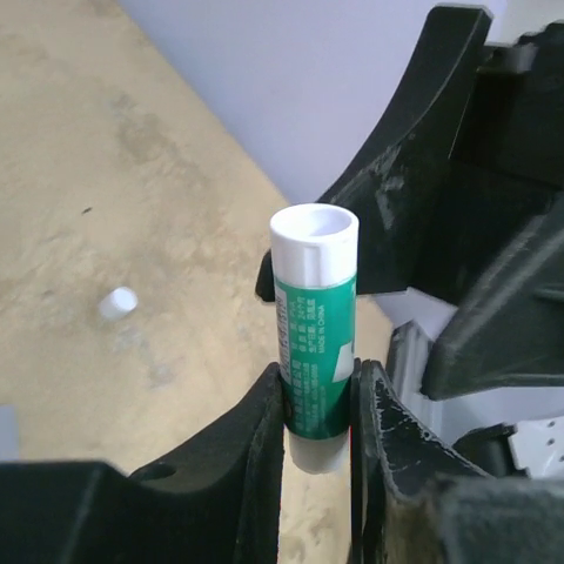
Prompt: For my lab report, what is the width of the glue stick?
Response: 1.8 centimeters

